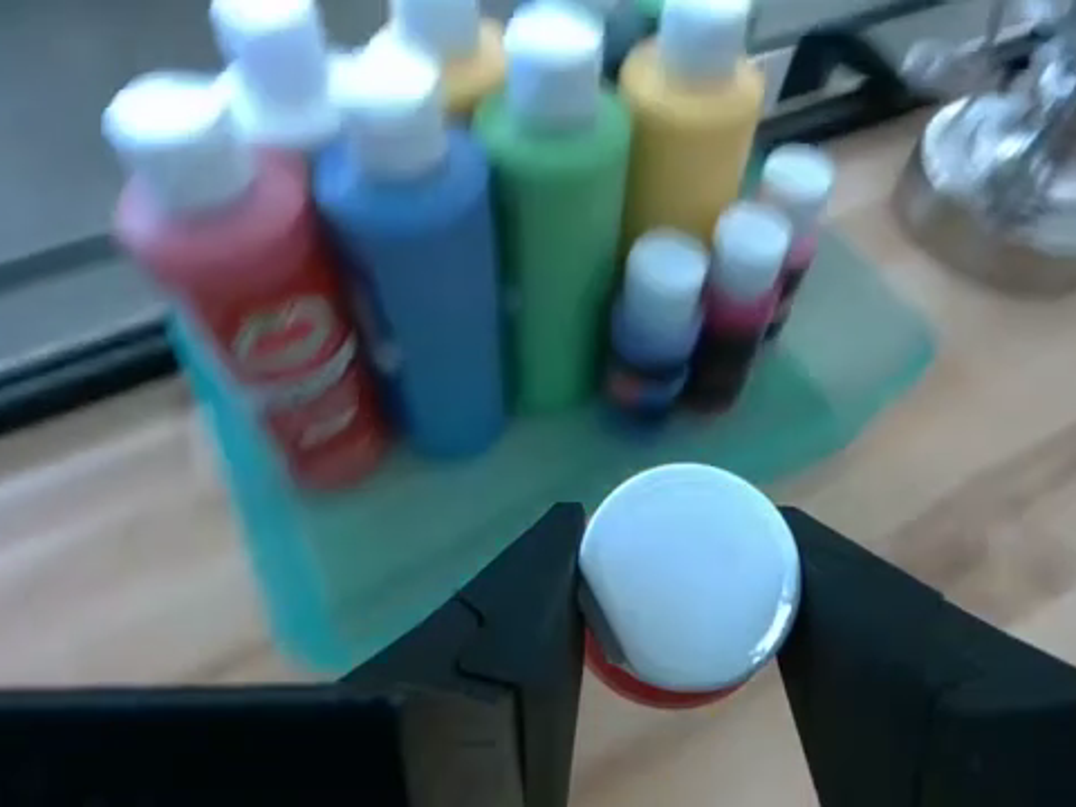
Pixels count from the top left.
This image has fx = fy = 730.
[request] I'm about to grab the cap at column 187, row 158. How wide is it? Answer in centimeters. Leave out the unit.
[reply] 2.8
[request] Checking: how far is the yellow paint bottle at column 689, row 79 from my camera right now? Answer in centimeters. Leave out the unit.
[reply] 23.7
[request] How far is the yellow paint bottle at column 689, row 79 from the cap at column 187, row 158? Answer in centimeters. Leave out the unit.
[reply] 15.1
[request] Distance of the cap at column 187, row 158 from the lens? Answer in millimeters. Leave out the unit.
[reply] 175
